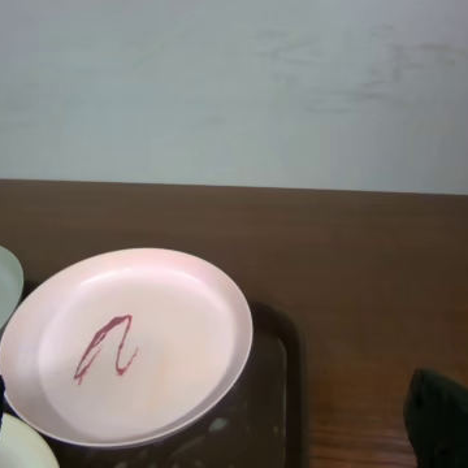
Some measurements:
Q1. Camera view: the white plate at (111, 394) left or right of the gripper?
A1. left

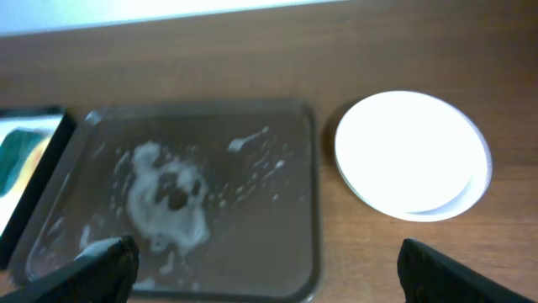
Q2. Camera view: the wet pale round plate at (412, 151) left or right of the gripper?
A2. right

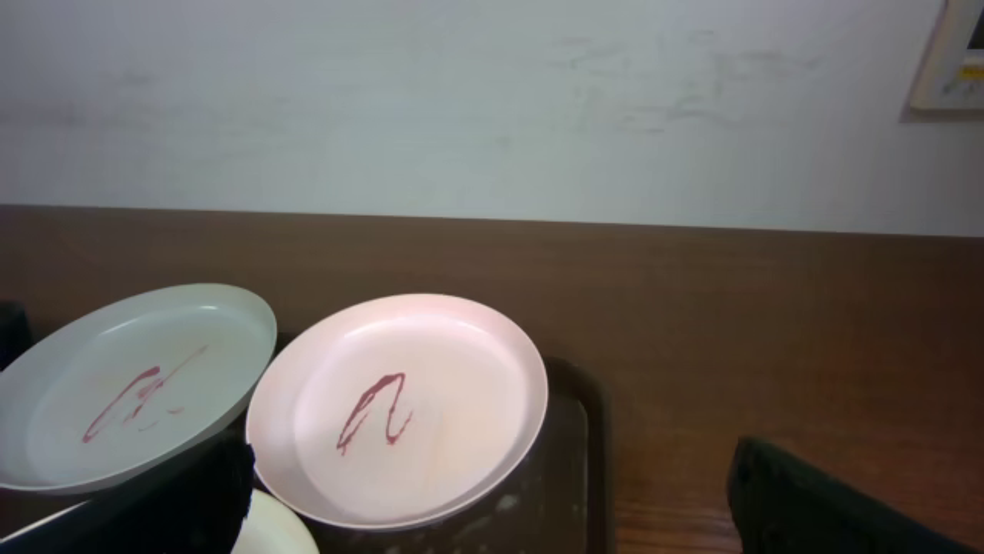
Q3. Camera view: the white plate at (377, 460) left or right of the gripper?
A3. left

